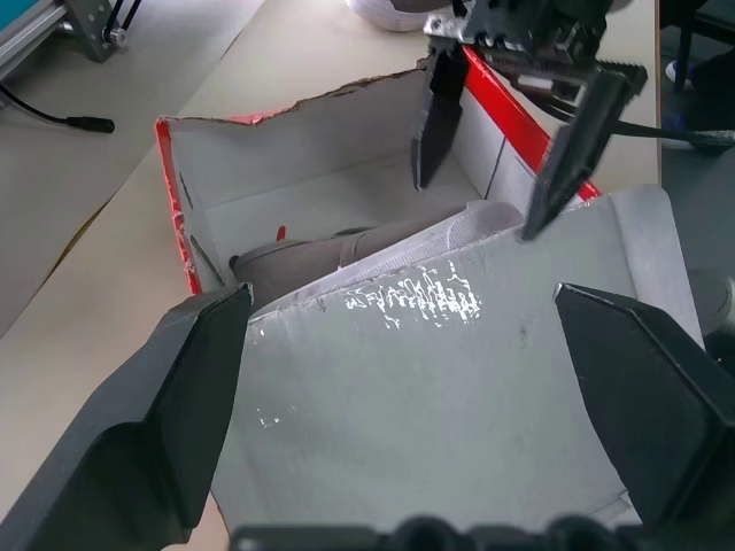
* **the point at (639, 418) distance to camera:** 7 centimetres
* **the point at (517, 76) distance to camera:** 21 centimetres
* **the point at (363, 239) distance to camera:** 23 centimetres
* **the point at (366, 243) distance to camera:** 23 centimetres
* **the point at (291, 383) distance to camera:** 18 centimetres
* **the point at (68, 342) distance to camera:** 26 centimetres
